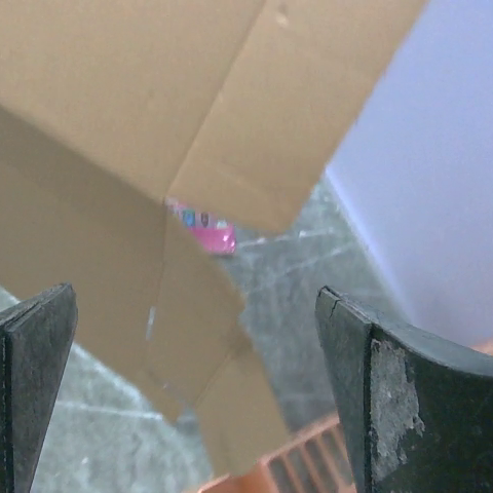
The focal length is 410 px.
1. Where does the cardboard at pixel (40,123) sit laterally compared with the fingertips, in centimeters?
It comes to 8.5 centimeters left.
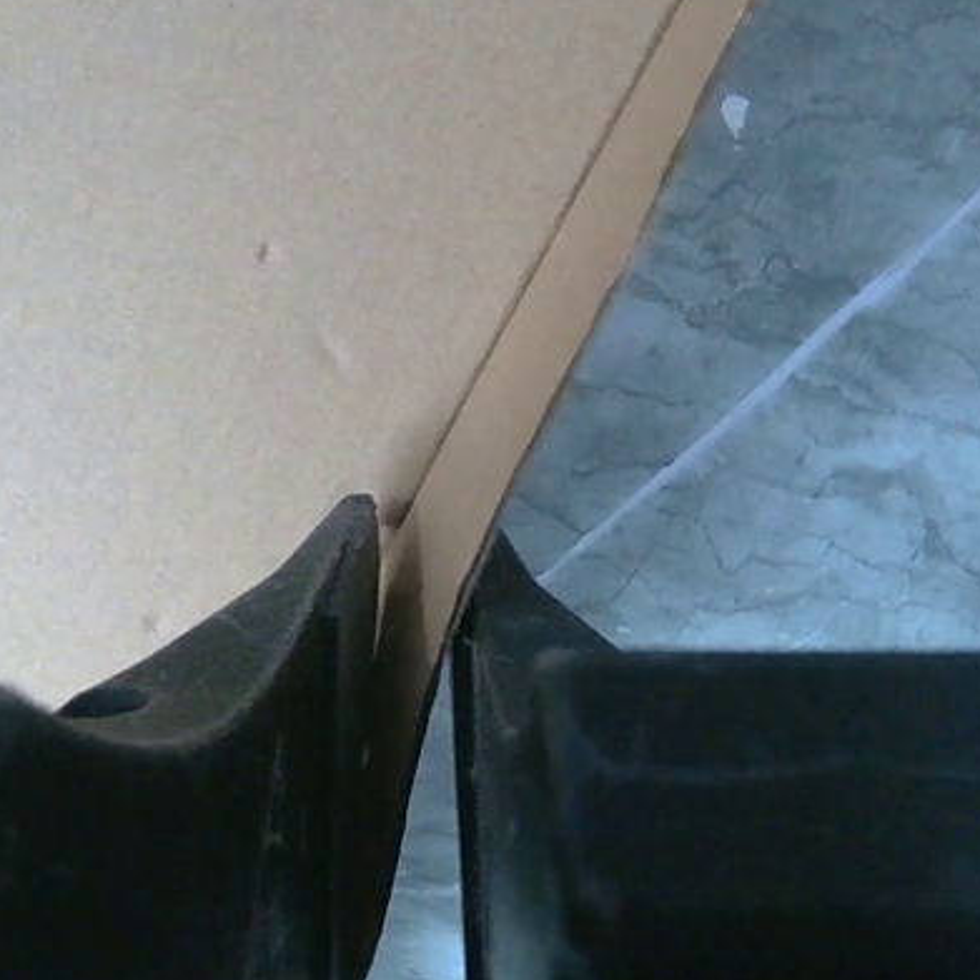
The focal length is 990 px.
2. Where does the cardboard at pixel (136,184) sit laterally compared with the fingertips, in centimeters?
It comes to 4.8 centimeters left.
